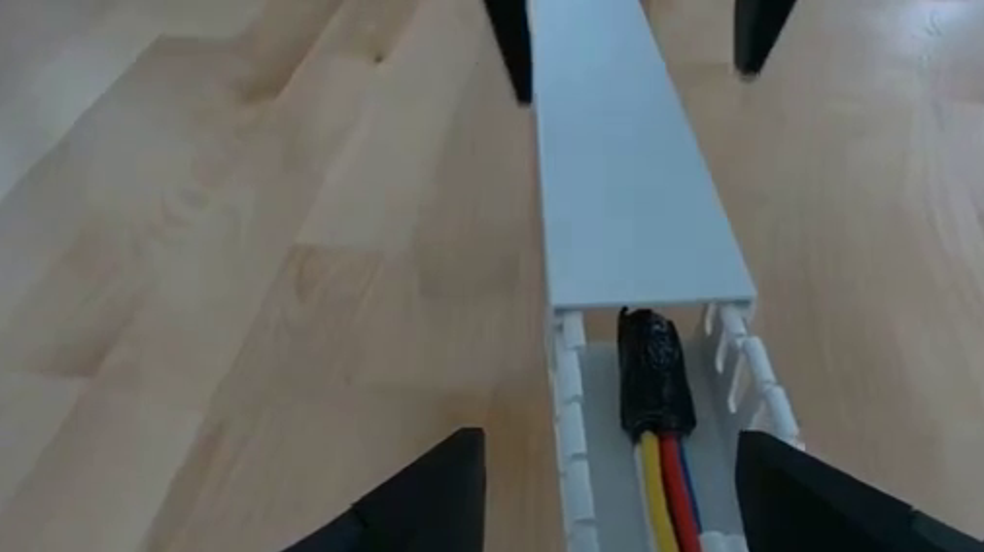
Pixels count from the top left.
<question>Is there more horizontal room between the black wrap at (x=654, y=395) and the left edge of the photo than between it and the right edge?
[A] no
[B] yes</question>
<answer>B</answer>
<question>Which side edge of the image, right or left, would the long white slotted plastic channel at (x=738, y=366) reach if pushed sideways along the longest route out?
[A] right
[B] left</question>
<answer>B</answer>
